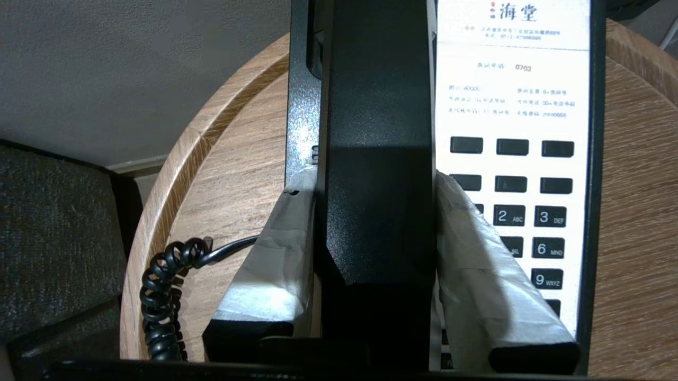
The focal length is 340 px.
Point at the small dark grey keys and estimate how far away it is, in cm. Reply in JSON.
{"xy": [508, 215], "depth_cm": 16.3}
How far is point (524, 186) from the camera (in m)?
0.163
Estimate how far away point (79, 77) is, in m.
0.372
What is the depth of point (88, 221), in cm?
58.3
